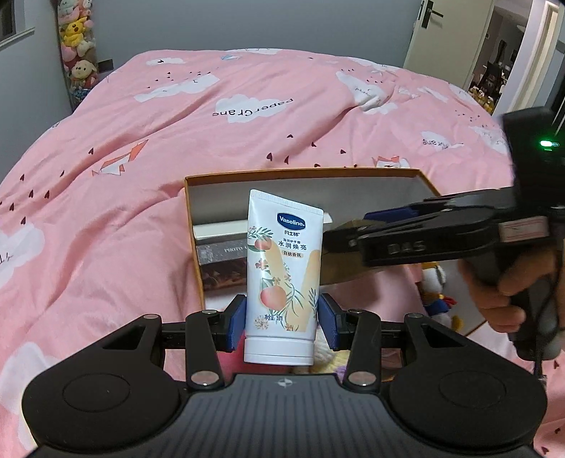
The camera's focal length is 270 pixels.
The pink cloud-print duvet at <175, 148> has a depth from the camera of 41.1 centimetres.
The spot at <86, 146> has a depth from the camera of 38.7 centimetres.
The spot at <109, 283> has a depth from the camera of 21.1 centimetres.
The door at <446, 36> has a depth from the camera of 142.8 centimetres.
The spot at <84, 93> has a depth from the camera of 133.1 centimetres.
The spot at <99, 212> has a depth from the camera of 26.9 centimetres.
